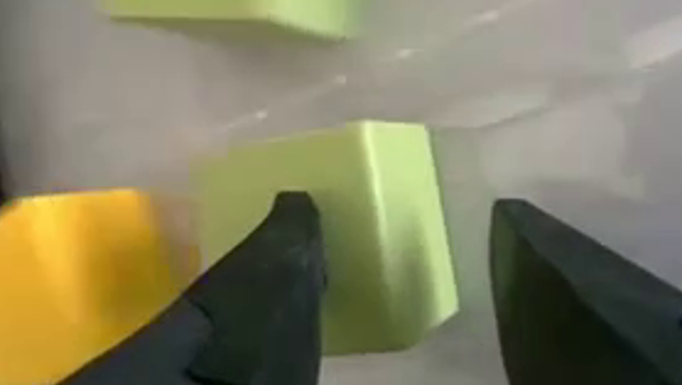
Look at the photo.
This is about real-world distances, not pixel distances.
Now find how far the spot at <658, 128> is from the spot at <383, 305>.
2 inches
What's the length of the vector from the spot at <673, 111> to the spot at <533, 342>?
2 inches
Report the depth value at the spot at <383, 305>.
4 inches
